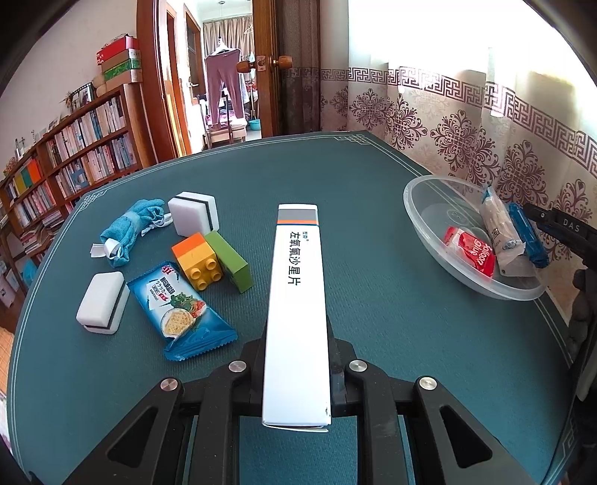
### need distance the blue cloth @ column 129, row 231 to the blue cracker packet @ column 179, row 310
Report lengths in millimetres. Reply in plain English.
As the crow flies, the blue cloth @ column 129, row 231 to the blue cracker packet @ column 179, row 310 is 139 mm.

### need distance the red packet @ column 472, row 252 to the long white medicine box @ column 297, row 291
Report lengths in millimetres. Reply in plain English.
As the crow flies, the red packet @ column 472, row 252 to the long white medicine box @ column 297, row 291 is 204 mm.

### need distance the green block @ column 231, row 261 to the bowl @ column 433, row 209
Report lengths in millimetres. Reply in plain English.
As the crow flies, the green block @ column 231, row 261 to the bowl @ column 433, row 209 is 268 mm.

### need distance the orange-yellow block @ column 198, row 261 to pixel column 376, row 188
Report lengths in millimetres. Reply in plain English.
As the crow flies, the orange-yellow block @ column 198, row 261 to pixel column 376, row 188 is 263 mm.

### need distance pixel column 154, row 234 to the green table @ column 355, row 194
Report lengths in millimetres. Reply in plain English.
As the crow flies, pixel column 154, row 234 to the green table @ column 355, row 194 is 276 mm.

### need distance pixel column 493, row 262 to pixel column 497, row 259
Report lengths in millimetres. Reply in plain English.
As the crow flies, pixel column 493, row 262 to pixel column 497, row 259 is 45 mm.

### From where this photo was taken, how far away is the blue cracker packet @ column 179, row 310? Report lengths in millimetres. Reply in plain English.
The distance between the camera and the blue cracker packet @ column 179, row 310 comes out to 159 mm.

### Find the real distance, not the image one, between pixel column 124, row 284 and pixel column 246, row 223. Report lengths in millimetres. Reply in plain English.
A string stretched from pixel column 124, row 284 to pixel column 246, row 223 would measure 155 mm.

